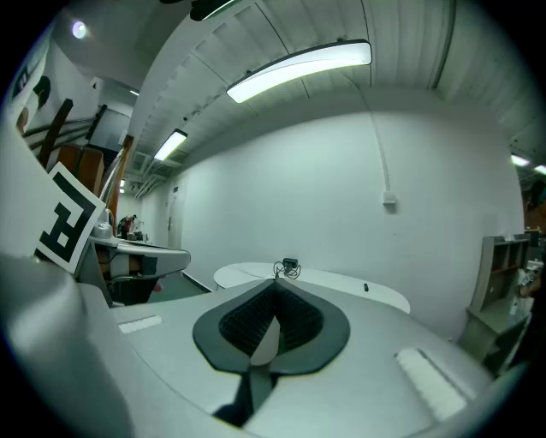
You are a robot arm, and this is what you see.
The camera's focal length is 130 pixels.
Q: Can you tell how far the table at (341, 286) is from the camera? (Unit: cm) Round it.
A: About 68 cm.
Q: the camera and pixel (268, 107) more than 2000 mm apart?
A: No.
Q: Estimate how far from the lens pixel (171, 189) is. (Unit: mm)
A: About 2902 mm.
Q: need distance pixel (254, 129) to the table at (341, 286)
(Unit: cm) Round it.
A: About 188 cm.
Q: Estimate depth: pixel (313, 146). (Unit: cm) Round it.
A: About 106 cm.
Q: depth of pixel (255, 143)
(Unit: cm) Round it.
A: About 144 cm.
